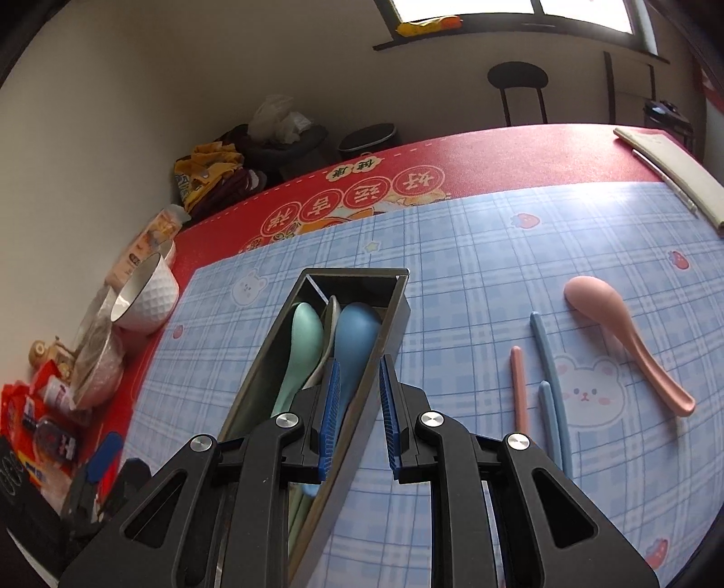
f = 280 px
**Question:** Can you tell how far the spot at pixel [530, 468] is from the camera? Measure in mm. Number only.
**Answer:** 52

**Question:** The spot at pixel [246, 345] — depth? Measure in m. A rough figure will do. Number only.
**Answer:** 0.27

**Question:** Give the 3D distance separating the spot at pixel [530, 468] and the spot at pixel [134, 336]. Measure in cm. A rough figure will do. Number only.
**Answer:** 58

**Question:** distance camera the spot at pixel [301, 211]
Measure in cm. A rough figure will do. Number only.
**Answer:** 40

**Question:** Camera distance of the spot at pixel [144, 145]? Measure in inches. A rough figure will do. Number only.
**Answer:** 25

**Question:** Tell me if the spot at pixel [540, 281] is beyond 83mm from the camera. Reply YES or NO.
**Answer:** YES.

